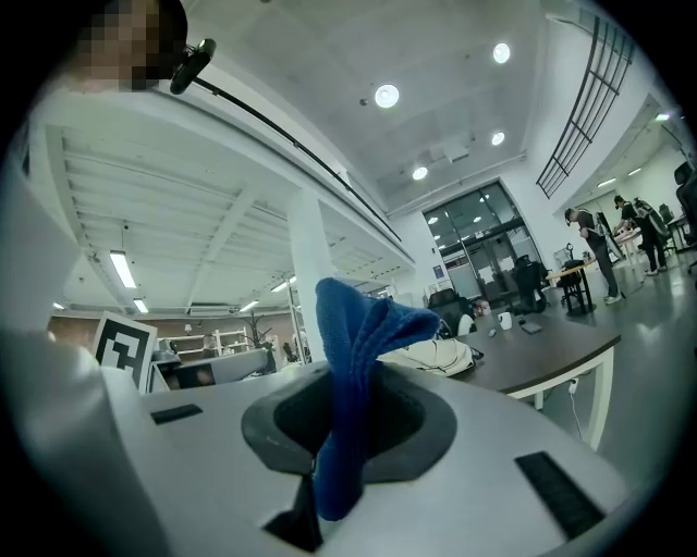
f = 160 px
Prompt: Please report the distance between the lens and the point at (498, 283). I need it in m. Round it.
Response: Close to 4.67m.

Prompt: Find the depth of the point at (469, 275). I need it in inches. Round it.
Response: That's 206in.

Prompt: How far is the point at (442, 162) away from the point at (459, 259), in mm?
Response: 3563mm

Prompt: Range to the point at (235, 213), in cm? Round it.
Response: Close to 151cm.

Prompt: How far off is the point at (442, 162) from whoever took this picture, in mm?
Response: 4599mm or so.

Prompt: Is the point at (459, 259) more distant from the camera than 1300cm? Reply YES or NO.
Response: NO

